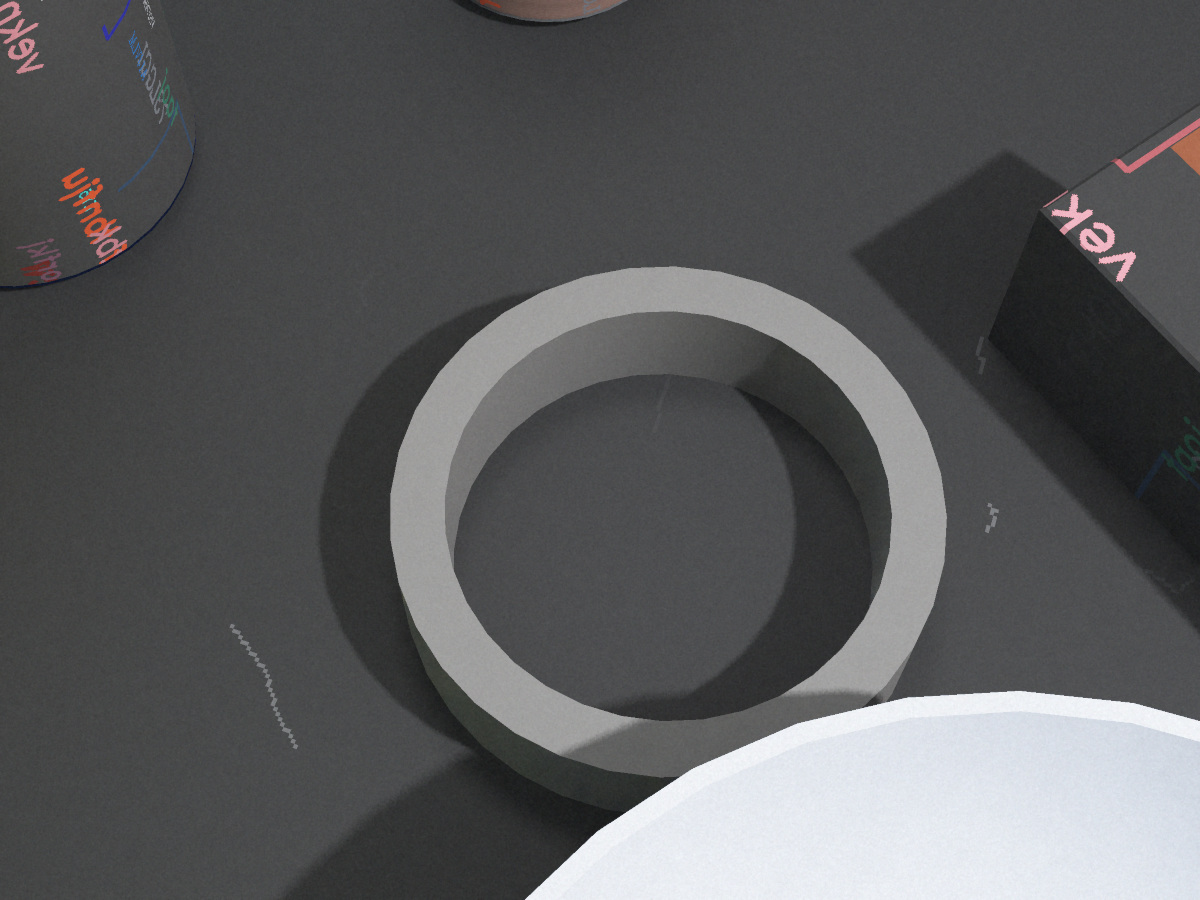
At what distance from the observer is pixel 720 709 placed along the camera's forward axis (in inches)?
12.99

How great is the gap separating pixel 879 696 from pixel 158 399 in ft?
0.478

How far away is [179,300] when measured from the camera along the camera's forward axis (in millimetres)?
365

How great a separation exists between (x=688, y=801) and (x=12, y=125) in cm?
16.2

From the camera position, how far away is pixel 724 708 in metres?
0.330

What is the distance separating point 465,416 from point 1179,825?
134 millimetres

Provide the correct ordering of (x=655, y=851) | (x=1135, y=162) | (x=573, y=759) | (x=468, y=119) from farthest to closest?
(x=468, y=119), (x=1135, y=162), (x=573, y=759), (x=655, y=851)

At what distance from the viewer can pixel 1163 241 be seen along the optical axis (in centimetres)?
31.7

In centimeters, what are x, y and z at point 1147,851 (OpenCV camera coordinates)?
(8.2, 6.0, 28.4)

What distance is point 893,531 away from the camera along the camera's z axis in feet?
1.045

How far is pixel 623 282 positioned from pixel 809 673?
0.077 m

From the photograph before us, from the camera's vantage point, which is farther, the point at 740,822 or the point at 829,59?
the point at 829,59

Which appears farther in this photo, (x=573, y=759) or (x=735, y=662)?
(x=735, y=662)

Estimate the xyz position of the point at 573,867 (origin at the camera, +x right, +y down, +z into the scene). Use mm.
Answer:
(-4, 57, 259)

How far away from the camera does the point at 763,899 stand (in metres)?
0.284

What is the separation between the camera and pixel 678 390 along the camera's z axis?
0.357 m

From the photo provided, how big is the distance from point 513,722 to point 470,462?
0.184ft

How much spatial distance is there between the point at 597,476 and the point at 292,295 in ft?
0.231

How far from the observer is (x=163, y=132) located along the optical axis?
35.4 cm

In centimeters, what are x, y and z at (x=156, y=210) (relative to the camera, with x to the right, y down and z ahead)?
(-8.6, -4.6, 36.4)

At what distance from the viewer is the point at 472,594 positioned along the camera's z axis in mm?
339

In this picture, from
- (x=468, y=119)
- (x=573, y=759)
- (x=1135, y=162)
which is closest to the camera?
(x=573, y=759)
